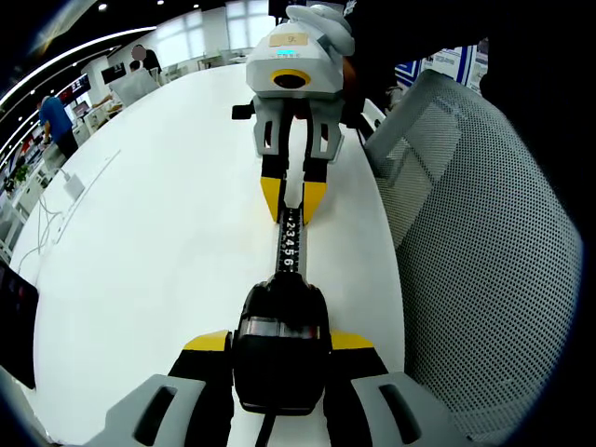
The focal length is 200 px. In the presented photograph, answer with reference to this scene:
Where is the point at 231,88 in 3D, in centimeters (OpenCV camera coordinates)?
(-19.8, -51.3, 54.0)

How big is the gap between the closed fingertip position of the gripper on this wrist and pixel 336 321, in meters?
0.058

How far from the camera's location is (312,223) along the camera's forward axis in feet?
0.694

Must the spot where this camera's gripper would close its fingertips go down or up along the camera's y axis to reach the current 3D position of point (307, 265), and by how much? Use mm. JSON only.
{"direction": "up", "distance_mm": 29}

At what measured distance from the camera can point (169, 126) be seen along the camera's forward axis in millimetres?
384

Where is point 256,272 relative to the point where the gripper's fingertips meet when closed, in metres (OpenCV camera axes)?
(-0.033, -0.024, 0.065)

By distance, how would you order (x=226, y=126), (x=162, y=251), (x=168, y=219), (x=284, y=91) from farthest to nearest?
1. (x=226, y=126)
2. (x=168, y=219)
3. (x=162, y=251)
4. (x=284, y=91)

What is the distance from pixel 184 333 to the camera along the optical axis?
0.145m

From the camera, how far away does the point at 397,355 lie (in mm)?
134

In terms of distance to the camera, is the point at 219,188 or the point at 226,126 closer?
the point at 219,188

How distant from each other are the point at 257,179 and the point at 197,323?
0.608 ft

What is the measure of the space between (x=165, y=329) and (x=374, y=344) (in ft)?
0.626

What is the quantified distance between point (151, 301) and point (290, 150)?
0.908 ft

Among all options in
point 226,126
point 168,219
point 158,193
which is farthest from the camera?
point 226,126

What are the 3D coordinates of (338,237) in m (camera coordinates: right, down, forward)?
(0.053, 0.002, 0.203)

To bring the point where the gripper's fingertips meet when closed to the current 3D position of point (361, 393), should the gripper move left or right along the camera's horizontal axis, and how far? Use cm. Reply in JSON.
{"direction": "right", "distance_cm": 2.1}

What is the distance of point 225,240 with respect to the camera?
199 millimetres

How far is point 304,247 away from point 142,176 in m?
0.306

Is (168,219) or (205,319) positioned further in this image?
(168,219)

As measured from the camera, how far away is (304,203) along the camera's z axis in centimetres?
19.2

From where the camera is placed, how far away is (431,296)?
16.0 centimetres

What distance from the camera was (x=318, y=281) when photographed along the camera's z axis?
176 millimetres

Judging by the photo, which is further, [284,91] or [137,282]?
[137,282]

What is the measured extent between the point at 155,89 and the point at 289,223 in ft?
4.816

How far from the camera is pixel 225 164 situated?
0.271m

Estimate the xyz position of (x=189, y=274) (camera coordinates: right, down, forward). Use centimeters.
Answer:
(-9.7, 3.9, 17.7)

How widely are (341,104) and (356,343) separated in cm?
18.5
